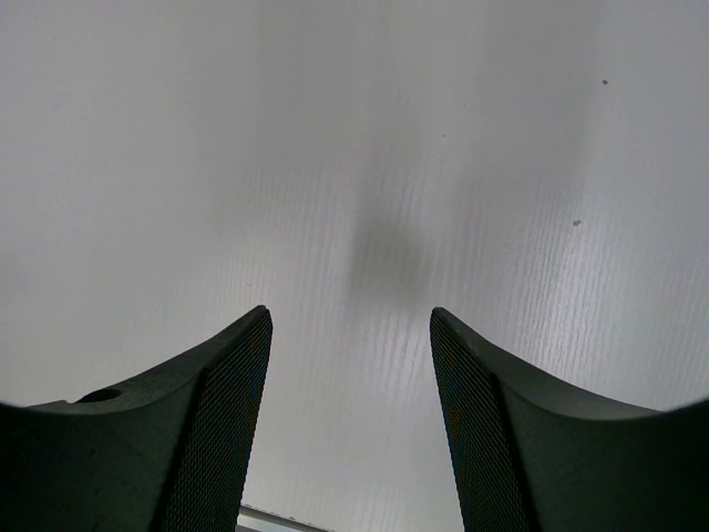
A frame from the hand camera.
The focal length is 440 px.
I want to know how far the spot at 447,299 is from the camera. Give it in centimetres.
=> 24.6cm
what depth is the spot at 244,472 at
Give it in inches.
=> 4.5in
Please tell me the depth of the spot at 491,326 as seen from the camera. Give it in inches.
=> 9.6in
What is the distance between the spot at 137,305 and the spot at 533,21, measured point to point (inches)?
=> 11.5in
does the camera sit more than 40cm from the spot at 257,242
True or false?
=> false
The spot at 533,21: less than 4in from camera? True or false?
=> false
